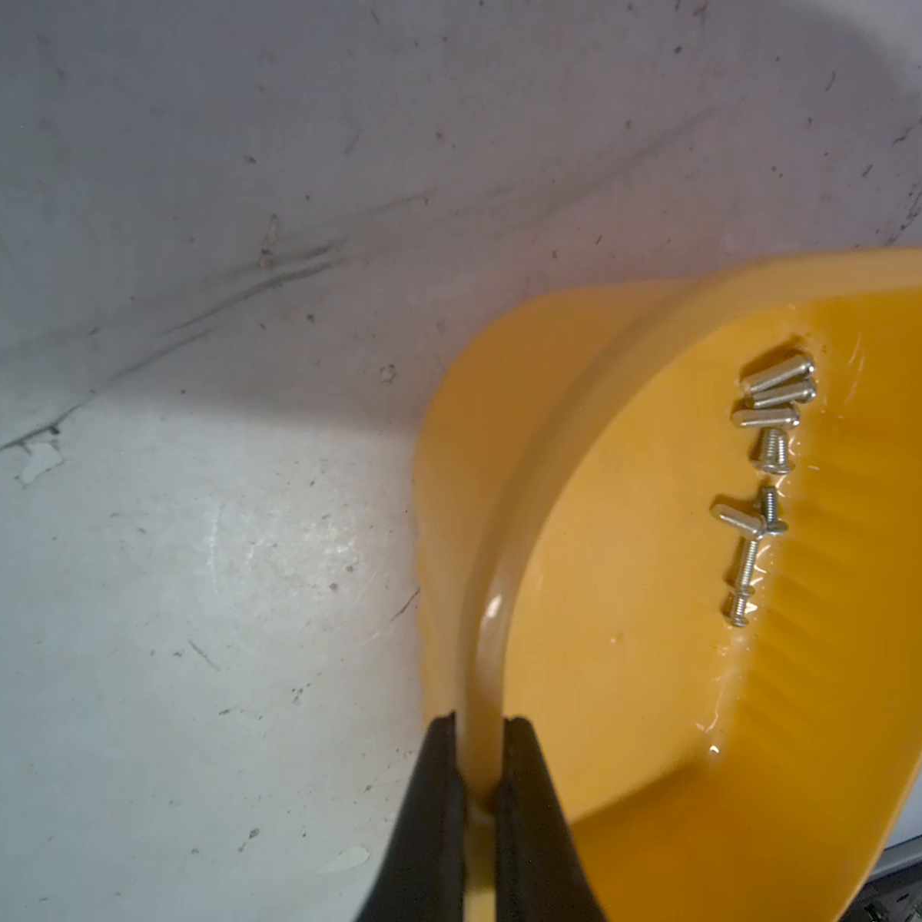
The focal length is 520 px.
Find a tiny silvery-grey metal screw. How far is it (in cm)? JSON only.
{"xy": [794, 366], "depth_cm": 16.1}
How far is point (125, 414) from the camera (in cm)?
11.2
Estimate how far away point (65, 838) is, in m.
0.14
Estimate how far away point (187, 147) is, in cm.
9.9
